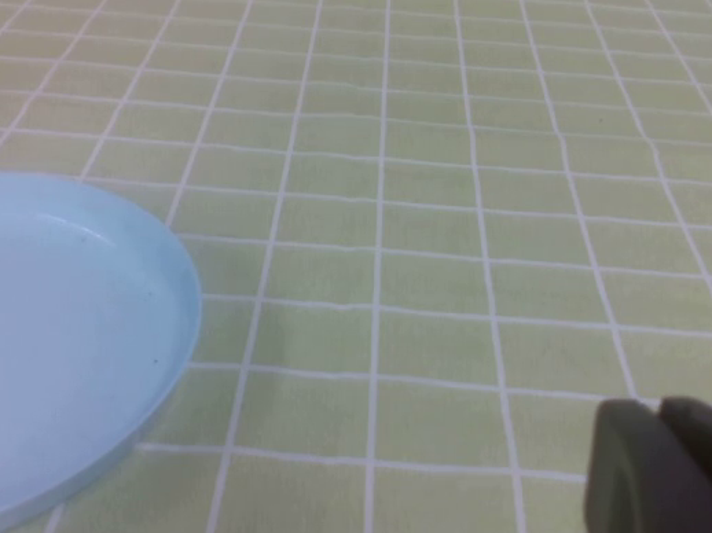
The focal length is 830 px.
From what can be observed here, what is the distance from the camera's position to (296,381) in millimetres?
319

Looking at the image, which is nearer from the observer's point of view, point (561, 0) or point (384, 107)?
point (384, 107)

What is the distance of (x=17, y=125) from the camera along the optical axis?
44.4cm

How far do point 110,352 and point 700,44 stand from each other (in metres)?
0.468

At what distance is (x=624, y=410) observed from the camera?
111mm

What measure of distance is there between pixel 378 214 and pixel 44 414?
0.602ft

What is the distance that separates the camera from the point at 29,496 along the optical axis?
0.833 feet

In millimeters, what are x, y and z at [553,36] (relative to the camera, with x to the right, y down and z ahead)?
(135, -157, 585)

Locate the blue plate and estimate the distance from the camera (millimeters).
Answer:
(18, 348), 320 millimeters

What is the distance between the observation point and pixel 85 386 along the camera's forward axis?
0.307 m

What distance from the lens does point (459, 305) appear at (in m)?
0.361

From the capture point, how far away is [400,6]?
1.990 ft

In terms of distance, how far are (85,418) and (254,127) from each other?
21.6cm

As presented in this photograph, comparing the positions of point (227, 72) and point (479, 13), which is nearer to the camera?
point (227, 72)

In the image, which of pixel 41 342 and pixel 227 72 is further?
pixel 227 72

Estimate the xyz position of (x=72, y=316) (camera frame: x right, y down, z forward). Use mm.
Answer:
(-114, 20, 336)

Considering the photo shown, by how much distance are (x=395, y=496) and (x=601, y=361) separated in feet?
0.368

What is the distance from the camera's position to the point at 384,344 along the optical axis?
33.8cm
